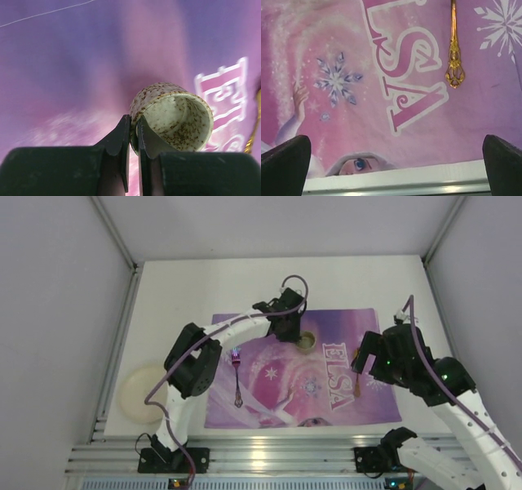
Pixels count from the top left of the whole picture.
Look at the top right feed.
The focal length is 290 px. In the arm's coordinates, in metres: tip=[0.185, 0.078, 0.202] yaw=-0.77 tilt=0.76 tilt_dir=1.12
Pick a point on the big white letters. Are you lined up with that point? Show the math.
Big white letters: pixel (404, 45)
Going straight down, the gripper lands at: (444, 92)
Offset right in the picture ~ -0.045 m
Offset up in the picture ~ 0.052 m
Picture right, in the arm's axes = (cos(yaw), sin(yaw)) = (cos(-0.77), sin(-0.77)) = (0.718, -0.696)
Picture up, in the arm's axes = (-sin(yaw), cos(yaw)) = (0.696, 0.718)
Move = offset right * picture right + offset up * picture up = -0.045 * (0.718, -0.696) + 0.052 * (0.696, 0.718) = (0.004, 0.069) m
Goal = tip + move = (0.185, 0.078) + (0.004, 0.069) = (0.189, 0.147) m
Length of the move = sqrt(0.004**2 + 0.069**2) = 0.069 m
Lined up (within 0.02 m)? 0.069 >= 0.02, so no
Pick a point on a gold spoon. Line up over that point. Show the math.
Gold spoon: pixel (452, 7)
Going straight down, the gripper lands at: (444, 92)
Offset right in the picture ~ 0.006 m
Offset up in the picture ~ 0.091 m
Picture right, in the arm's axes = (cos(yaw), sin(yaw)) = (cos(-0.77), sin(-0.77)) = (0.718, -0.696)
Picture up, in the arm's axes = (-sin(yaw), cos(yaw)) = (0.696, 0.718)
Move = offset right * picture right + offset up * picture up = 0.006 * (0.718, -0.696) + 0.091 * (0.696, 0.718) = (0.068, 0.061) m
Goal = tip + move = (0.185, 0.078) + (0.068, 0.061) = (0.253, 0.139) m
Length of the move = sqrt(0.068**2 + 0.061**2) = 0.091 m
Lined up to begin with (within 0.02 m)? 0.091 >= 0.02, so no
